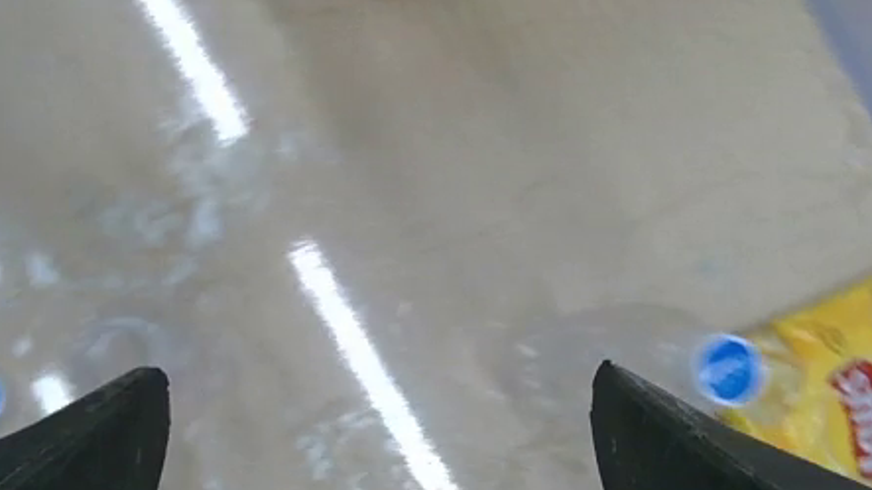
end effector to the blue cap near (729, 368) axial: 9.9 cm.
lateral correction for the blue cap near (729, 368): Right.
